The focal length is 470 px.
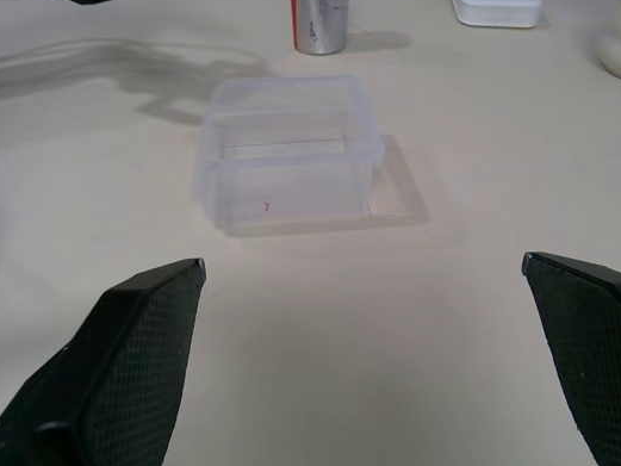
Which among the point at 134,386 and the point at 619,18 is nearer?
the point at 134,386

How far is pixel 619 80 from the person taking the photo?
416 mm

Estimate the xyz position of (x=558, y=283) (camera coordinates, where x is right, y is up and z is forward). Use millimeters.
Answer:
(47, -9, 87)

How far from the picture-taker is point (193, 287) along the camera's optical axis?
9.7cm

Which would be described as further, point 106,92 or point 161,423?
point 106,92

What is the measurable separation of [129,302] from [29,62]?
1.536 feet

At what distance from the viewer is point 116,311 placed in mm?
71

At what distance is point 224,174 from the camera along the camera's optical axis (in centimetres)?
27.0

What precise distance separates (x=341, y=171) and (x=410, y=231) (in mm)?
54

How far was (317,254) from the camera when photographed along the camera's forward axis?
0.857 feet

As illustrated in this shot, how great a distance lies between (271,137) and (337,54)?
169 mm

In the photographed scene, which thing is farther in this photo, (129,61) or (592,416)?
(129,61)

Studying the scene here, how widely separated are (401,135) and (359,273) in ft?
0.469

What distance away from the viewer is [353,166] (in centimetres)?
27.4

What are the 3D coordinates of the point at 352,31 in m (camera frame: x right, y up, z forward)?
(0.045, 0.218, 0.504)

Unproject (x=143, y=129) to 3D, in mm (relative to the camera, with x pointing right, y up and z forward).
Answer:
(-126, 78, 360)

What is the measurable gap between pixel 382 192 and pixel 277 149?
0.278ft

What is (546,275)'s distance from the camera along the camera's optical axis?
3.63 inches

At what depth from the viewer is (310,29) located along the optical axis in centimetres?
43.8

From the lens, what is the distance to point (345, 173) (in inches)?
10.88
